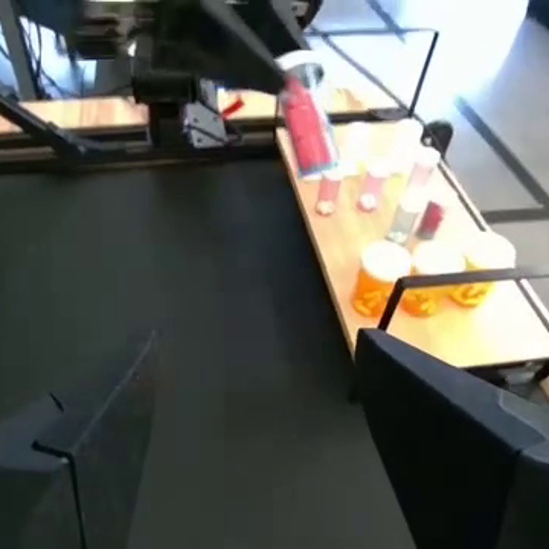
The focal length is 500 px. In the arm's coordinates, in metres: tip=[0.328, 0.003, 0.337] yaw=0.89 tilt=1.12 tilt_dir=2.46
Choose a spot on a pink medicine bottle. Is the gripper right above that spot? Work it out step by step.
Pink medicine bottle: pixel (305, 118)
Spot straight below the gripper: below the picture
Offset right in the picture ≈ 0.032 m
Offset up in the picture ≈ 0.170 m
Picture right, in the arm's axes = (cos(yaw), sin(yaw)) = (cos(0.89), sin(0.89)) = (0.629, 0.777)
Picture up, in the arm's axes = (-sin(yaw), cos(yaw)) = (-0.777, 0.629)
Move = offset right * picture right + offset up * picture up = 0.032 * (0.629, 0.777) + 0.170 * (-0.777, 0.629) = (-0.112, 0.132) m
Goal = tip + move = (0.328, 0.003) + (-0.112, 0.132) = (0.216, 0.135) m
Length of the move = sqrt((-0.112)^2 + 0.132^2) = 0.173 m
Lined up (within 0.02 m)? 0.173 >= 0.02, so no
